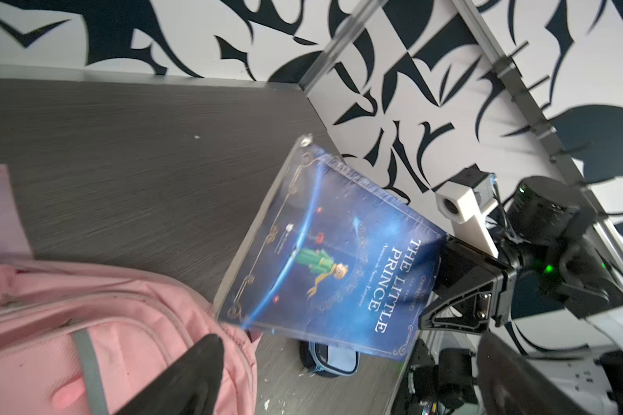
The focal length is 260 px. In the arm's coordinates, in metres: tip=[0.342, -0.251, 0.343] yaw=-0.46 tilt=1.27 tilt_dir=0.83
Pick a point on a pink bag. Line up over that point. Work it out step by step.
Pink bag: at (74, 332)
Spot straight below the gripper: (142, 409)
Error right in the image ≈ -0.083 m
Error up in the image ≈ 0.041 m
Image right, in the arm's axes = (cos(yaw), sin(yaw)) = (cos(-0.46), sin(-0.46)) = (0.896, -0.444)
Image up, in the arm's axes = (-sin(yaw), cos(yaw)) = (0.444, 0.896)
Move = error right × image right + error up × image up = -0.083 × (0.896, -0.444) + 0.041 × (0.444, 0.896) = (-0.056, 0.074) m
Target = tip + move = (0.342, -0.251) + (-0.056, 0.074) = (0.286, -0.177) m
Length of the move = √((-0.056)² + 0.074²) = 0.093 m
Lined up already (within 0.02 m)? 0.093 ≥ 0.02, so no
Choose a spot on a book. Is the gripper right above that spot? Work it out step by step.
Book: at (330, 278)
Spot straight below the gripper: (142, 409)
Error right in the image ≈ 0.069 m
Error up in the image ≈ 0.079 m
Image right, in the arm's axes = (cos(yaw), sin(yaw)) = (cos(-0.46), sin(-0.46)) = (0.896, -0.444)
Image up, in the arm's axes = (-sin(yaw), cos(yaw)) = (0.444, 0.896)
Move = error right × image right + error up × image up = 0.069 × (0.896, -0.444) + 0.079 × (0.444, 0.896) = (0.097, 0.040) m
Target = tip + move = (0.342, -0.251) + (0.097, 0.040) = (0.439, -0.211) m
Length of the move = √(0.097² + 0.040²) = 0.105 m
Lined up (within 0.02 m)? 0.105 ≥ 0.02, so no
